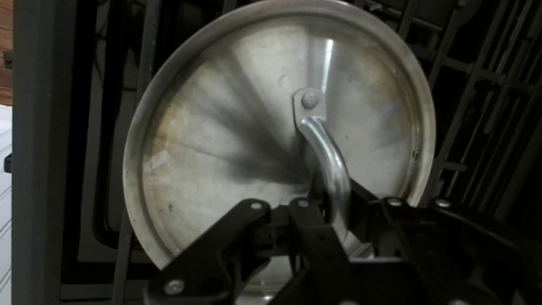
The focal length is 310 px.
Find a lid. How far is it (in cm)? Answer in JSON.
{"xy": [211, 153], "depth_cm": 16.9}
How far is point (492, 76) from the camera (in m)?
0.331
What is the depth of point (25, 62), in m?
0.199
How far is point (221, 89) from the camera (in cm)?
16.1
